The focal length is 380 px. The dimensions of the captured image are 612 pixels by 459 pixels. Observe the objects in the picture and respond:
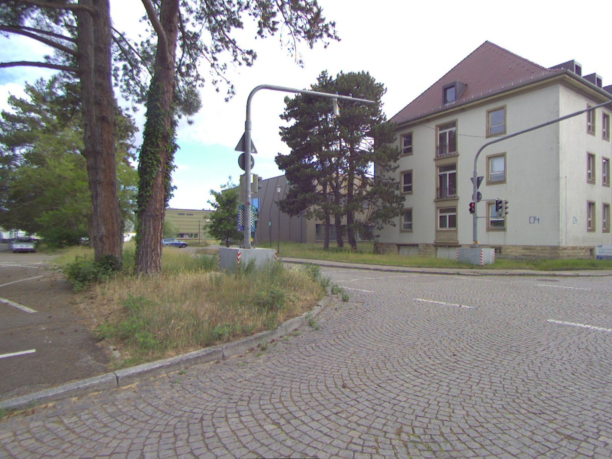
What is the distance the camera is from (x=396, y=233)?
122ft

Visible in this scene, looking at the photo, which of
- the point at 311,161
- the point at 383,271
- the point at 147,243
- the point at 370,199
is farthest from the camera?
the point at 311,161

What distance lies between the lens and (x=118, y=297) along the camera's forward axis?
7418mm

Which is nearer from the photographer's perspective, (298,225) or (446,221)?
(446,221)

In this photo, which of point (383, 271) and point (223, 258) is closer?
point (223, 258)

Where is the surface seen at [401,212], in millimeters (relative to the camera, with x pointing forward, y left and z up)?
(36898, -9181, 1615)

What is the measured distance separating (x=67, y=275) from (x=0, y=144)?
128 feet

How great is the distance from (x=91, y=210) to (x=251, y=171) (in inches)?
195

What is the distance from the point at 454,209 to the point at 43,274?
29355 mm

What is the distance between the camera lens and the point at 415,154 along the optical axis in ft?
116

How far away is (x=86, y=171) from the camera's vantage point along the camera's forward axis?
10.1 m

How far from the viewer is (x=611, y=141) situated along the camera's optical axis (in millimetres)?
32571

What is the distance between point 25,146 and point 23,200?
5.37 m

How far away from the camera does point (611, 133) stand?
32.6 meters

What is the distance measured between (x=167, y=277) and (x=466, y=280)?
32.0 feet

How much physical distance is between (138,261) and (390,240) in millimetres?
30539

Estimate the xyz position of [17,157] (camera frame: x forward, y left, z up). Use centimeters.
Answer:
(4091, 3257, 783)

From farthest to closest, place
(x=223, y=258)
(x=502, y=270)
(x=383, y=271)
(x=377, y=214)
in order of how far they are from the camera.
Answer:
(x=377, y=214) → (x=502, y=270) → (x=383, y=271) → (x=223, y=258)

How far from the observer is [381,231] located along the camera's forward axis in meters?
38.6

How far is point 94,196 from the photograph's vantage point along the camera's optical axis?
10075 millimetres

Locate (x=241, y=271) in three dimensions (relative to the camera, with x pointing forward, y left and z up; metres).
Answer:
(10.04, 1.74, -1.09)

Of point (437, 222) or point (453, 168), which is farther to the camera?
point (437, 222)

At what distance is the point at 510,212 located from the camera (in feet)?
93.9
